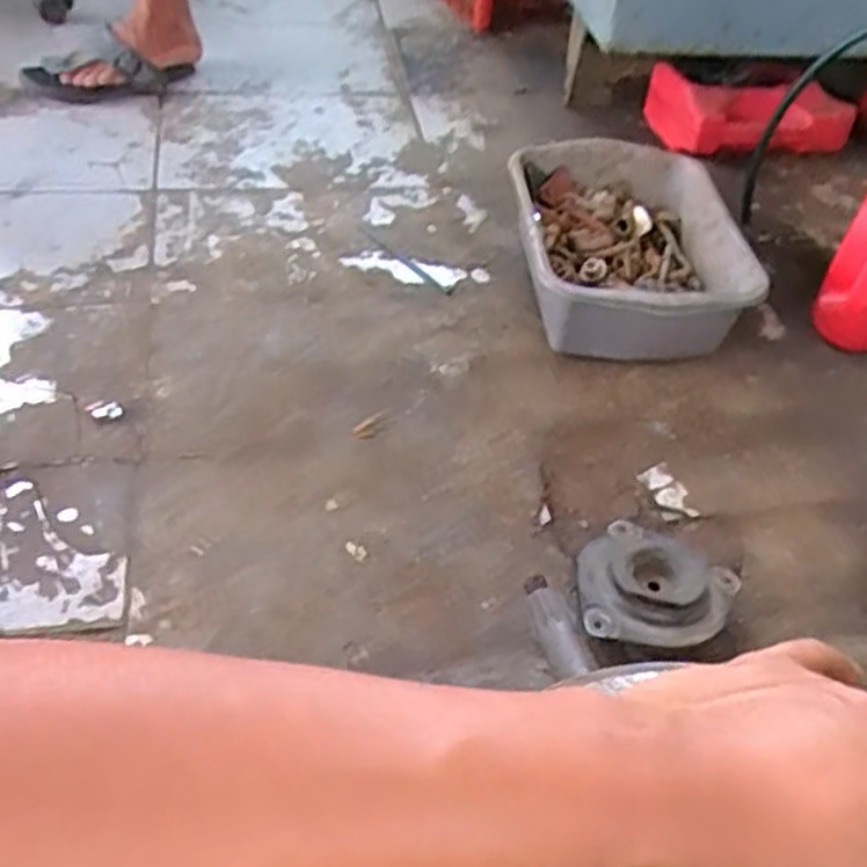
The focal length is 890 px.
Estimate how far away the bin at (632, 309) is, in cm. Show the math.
Edges: (528, 271), (766, 271)
Real span ≈ 29.4 cm
Span in the image = 766 - 528 = 238 px
Distance = focal length × real span / span in the image = 890 × 29.4 / 238 = 109.9 cm
